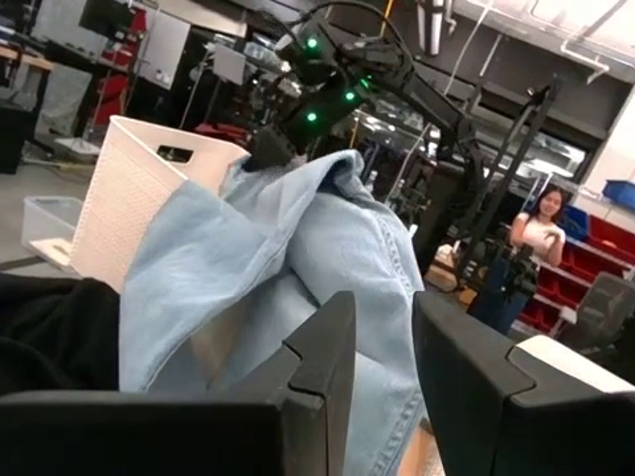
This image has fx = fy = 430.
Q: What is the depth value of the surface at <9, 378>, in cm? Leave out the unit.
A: 38.1
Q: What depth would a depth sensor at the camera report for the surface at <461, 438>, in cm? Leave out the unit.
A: 7.2
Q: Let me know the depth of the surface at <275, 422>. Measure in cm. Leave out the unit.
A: 3.5
